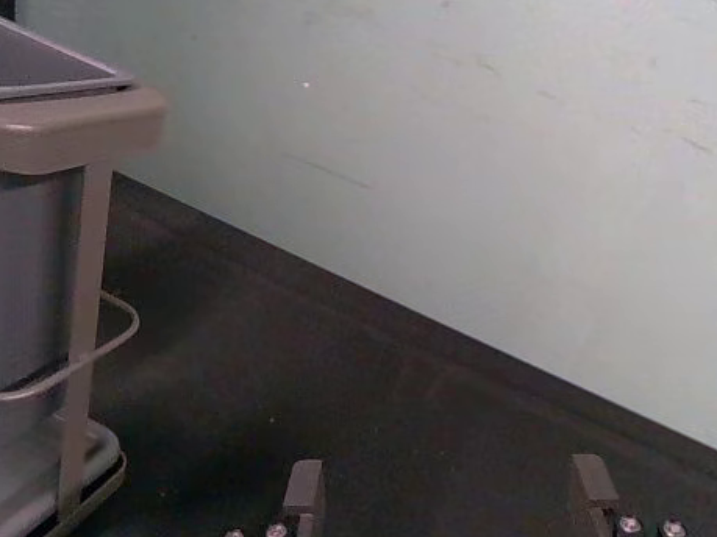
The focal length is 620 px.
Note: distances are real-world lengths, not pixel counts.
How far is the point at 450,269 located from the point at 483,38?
0.887ft

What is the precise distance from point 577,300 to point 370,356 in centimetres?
40.7

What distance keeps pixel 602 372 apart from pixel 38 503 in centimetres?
64.1

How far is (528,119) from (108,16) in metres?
0.55

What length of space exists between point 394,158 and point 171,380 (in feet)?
1.51

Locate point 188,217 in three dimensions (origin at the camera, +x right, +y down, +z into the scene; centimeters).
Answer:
(-12.1, -3.6, 44.8)

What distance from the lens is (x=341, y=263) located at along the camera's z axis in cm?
80.3

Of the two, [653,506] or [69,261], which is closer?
[69,261]

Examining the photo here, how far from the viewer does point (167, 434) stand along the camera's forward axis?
295mm

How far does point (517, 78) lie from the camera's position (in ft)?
2.07

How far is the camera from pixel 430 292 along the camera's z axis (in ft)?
2.53

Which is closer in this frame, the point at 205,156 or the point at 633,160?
the point at 633,160

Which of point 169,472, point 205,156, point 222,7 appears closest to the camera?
point 169,472

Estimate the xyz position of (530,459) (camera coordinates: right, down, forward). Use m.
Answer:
(0.096, 0.107, 0.340)

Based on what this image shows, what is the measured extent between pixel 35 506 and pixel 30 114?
0.16 metres

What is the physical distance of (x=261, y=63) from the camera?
736 millimetres

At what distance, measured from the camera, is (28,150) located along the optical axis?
138 mm

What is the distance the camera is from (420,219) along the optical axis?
0.74m

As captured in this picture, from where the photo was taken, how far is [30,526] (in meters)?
0.23

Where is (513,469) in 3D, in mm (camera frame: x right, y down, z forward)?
(84, 109, 332)

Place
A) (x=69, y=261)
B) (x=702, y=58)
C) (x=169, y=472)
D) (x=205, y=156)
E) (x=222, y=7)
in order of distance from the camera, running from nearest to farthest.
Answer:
(x=69, y=261) < (x=169, y=472) < (x=702, y=58) < (x=222, y=7) < (x=205, y=156)

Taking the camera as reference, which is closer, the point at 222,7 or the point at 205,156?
the point at 222,7

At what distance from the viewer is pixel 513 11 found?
0.61 meters
